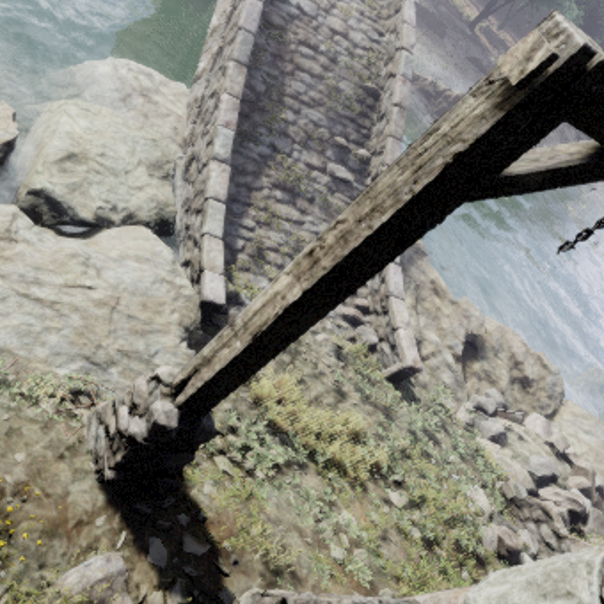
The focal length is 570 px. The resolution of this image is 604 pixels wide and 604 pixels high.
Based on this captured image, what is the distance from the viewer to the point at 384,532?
272 inches

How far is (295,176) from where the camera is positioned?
10.8 m

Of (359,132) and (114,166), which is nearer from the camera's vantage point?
(114,166)

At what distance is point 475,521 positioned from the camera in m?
7.93

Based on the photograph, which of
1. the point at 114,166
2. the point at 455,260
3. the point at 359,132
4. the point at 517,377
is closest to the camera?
the point at 114,166

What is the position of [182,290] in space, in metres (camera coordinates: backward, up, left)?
(-7.49, 0.17, 1.63)

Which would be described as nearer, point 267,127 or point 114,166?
point 114,166

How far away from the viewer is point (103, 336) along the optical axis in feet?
20.8

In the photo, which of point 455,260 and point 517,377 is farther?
point 455,260

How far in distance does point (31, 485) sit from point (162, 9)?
15420 millimetres

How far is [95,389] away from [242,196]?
4989 mm

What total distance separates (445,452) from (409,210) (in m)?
6.75

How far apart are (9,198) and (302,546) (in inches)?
232

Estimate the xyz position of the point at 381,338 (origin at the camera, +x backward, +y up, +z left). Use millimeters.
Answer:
(-10308, -591, -1313)

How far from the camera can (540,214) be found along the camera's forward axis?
28961 millimetres

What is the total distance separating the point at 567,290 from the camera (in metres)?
25.5

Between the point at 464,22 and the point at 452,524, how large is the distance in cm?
3337

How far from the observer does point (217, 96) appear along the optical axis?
32.2 ft

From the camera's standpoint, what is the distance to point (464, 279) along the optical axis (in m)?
18.3

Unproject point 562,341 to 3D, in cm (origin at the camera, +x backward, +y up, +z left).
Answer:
(-2197, -130, -910)

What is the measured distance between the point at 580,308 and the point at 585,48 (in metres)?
25.1

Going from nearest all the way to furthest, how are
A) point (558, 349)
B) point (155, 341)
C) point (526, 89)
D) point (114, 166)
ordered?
point (526, 89)
point (155, 341)
point (114, 166)
point (558, 349)

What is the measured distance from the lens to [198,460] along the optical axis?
5.95 m
